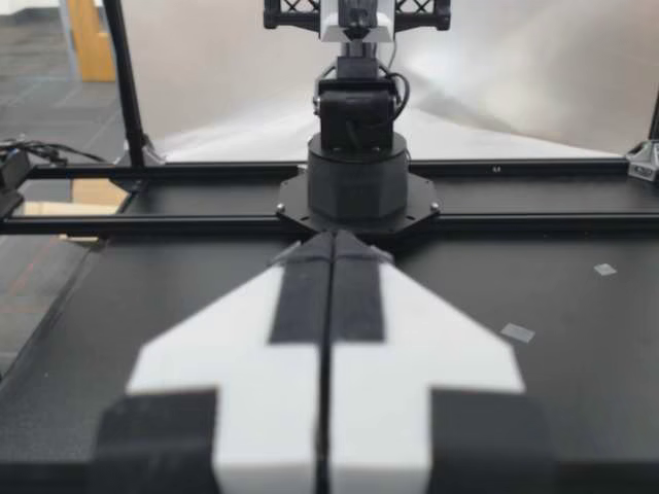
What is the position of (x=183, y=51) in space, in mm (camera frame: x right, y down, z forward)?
(-225, -323, 1034)

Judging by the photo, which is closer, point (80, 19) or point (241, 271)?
point (241, 271)

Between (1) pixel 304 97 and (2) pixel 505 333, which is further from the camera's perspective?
(1) pixel 304 97

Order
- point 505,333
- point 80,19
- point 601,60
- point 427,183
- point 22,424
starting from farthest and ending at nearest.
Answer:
point 80,19 → point 601,60 → point 427,183 → point 505,333 → point 22,424

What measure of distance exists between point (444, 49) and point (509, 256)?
0.500 metres

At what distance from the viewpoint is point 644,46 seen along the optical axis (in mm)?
1021

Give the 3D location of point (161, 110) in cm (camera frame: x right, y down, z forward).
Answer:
(-26.9, -23.8, 106.7)

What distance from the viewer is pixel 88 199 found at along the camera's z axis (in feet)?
3.337

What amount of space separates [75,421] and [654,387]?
1.606ft

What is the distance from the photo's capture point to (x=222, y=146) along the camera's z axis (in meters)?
1.094

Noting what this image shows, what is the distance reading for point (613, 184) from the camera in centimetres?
94.9

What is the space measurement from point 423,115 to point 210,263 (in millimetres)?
619

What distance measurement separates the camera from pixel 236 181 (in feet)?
3.249

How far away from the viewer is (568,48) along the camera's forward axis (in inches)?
41.69

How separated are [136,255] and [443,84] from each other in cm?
63.9

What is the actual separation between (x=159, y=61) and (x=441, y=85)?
481 mm

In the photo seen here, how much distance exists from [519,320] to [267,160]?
52.7 centimetres

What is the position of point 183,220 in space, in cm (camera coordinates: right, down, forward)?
(-18.1, -4.6, 83.3)

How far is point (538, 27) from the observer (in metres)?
1.058

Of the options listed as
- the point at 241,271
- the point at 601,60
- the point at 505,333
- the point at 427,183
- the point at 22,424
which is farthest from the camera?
the point at 601,60

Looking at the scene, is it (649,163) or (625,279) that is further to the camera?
(649,163)

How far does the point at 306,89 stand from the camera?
1.107 meters

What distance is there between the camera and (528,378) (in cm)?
57.9
